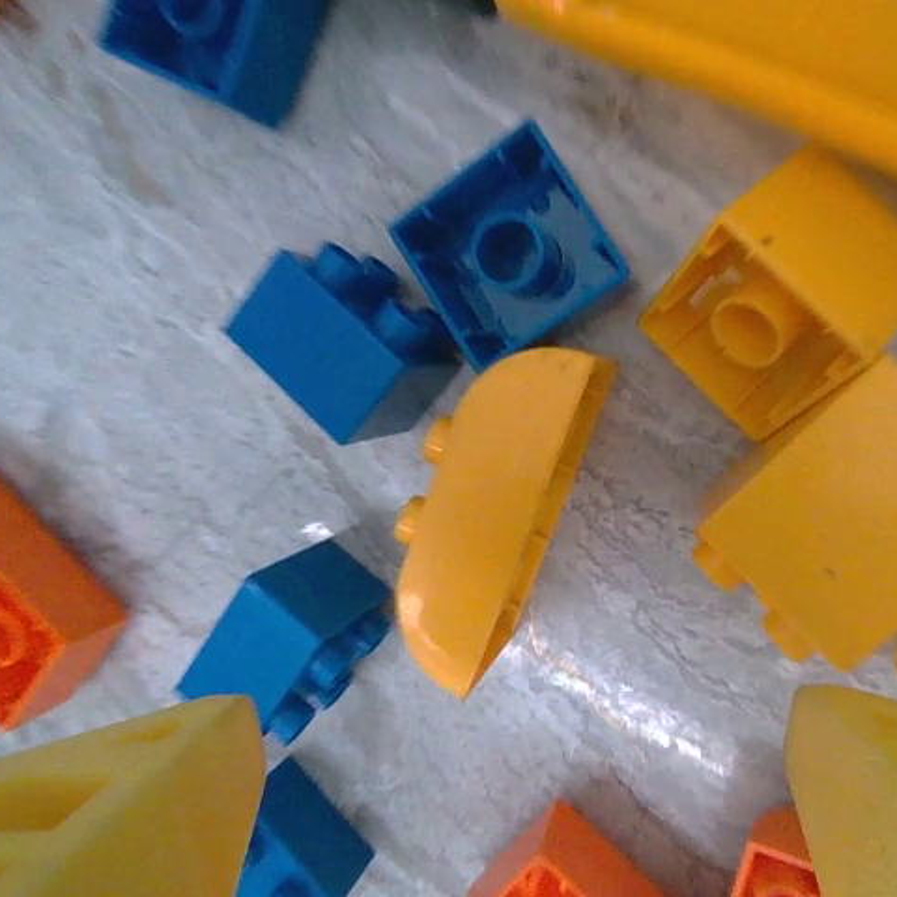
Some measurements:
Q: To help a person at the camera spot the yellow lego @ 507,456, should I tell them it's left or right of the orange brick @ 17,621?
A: Right
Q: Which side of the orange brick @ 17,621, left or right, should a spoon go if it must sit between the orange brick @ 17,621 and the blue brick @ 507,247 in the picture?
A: Right
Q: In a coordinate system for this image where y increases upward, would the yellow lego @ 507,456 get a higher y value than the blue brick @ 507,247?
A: No
